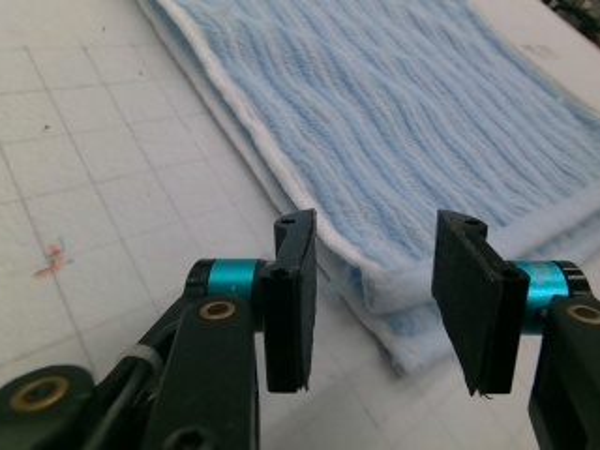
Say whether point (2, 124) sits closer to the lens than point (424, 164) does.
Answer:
Yes.
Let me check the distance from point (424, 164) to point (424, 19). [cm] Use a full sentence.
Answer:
Going straight from point (424, 164) to point (424, 19) covers 16.4 cm.
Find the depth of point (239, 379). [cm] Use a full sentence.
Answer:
Point (239, 379) sits 5.7 cm from the camera.
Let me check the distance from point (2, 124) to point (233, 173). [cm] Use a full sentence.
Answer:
Taking depth into account, point (2, 124) and point (233, 173) are 7.7 cm apart.
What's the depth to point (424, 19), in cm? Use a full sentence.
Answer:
In this image, the depth of point (424, 19) is roughly 30.1 cm.
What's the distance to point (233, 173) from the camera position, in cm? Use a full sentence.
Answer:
In this image, the depth of point (233, 173) is roughly 16.2 cm.
